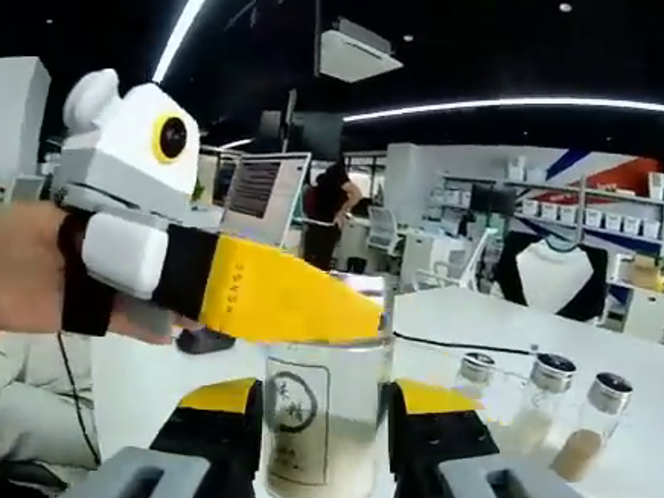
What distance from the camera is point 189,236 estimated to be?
87 mm

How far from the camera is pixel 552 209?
13.746ft

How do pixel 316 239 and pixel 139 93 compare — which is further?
pixel 316 239

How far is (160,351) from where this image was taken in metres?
0.44

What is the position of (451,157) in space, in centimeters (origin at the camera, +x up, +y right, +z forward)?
(171.3, 227.0, 560.9)

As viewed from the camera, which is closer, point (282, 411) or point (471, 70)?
point (282, 411)

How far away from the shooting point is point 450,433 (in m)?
0.07

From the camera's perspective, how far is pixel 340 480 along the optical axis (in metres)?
0.09

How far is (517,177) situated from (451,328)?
4.94 metres

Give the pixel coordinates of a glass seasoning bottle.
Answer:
(322, 430)

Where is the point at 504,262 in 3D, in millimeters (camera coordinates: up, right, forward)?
(-59, 685, 1142)

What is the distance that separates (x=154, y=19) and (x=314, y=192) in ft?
9.46

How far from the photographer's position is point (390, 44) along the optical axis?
2.82 meters

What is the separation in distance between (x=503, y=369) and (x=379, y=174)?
5960 mm

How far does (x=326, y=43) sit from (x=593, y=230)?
437.6 centimetres

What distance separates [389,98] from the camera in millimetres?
4480

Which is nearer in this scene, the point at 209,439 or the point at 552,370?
the point at 209,439

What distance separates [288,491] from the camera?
9.0cm
